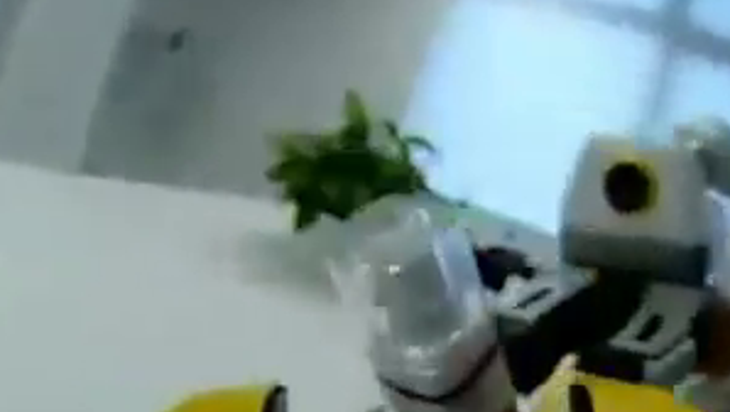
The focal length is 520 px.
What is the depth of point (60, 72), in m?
2.227
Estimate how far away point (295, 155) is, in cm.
106.7
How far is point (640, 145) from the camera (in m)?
0.219
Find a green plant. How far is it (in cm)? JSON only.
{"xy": [336, 172], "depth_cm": 104.0}
